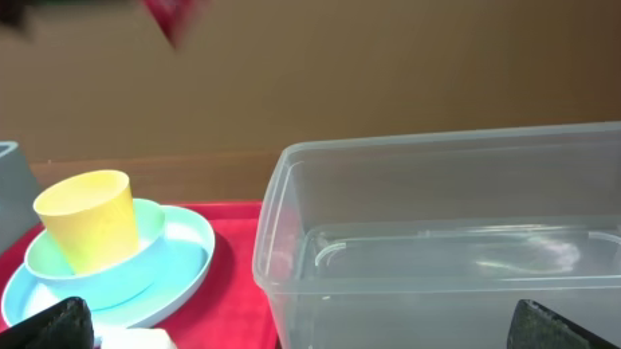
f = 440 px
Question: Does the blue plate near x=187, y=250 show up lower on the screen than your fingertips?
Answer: No.

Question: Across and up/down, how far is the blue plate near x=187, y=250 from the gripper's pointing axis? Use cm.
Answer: The in-plane displacement from the gripper axis to the blue plate near x=187, y=250 amounts to 10.8 centimeters left and 17.6 centimeters down.

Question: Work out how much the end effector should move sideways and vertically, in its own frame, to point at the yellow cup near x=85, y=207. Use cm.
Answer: Aligning the claw with the yellow cup near x=85, y=207 in the end effector's frame takes 17.8 centimeters left and 11.2 centimeters down.

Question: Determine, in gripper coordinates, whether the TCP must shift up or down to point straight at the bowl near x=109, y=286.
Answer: In the gripper's own frame, the vertical direction toward the bowl near x=109, y=286 is down.

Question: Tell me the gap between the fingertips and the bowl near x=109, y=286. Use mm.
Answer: About 293 millimeters from the bowl near x=109, y=286.

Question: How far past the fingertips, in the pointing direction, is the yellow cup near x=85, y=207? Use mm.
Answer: 234 millimeters.

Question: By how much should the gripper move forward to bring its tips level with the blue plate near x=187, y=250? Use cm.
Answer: It's 26.4 centimeters.

